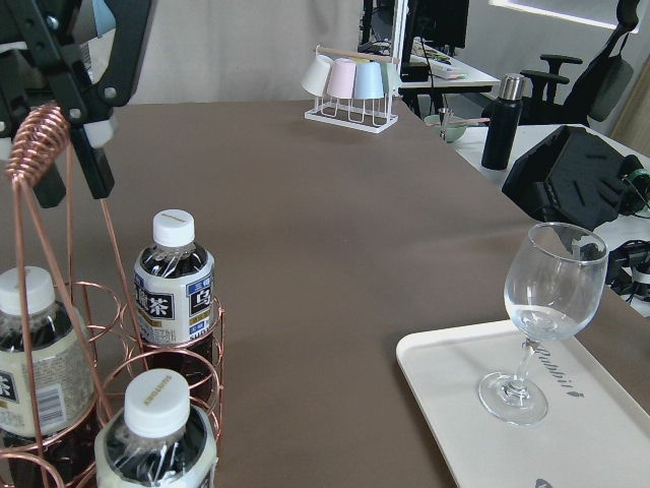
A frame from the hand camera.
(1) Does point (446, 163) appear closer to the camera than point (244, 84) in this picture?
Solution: Yes.
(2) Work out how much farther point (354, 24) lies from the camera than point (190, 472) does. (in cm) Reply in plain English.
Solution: Point (354, 24) sits deeper in the scene than point (190, 472), by 169.0 cm.
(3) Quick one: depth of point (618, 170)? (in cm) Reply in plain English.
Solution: Point (618, 170) lies at roughly 95.3 cm from the camera.
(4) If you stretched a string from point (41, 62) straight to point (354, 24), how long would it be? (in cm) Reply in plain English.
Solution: The straight-line distance between point (41, 62) and point (354, 24) is 192.8 cm.
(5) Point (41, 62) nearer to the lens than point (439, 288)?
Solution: Yes.
